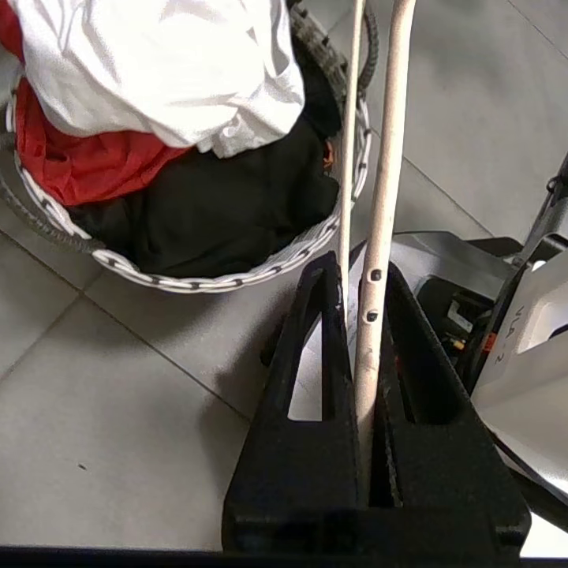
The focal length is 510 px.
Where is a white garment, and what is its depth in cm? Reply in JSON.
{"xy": [174, 69], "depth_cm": 42.4}
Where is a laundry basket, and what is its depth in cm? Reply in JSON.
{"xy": [62, 235], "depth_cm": 42.9}
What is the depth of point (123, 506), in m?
0.722
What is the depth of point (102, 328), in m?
0.762
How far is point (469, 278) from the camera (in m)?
0.715
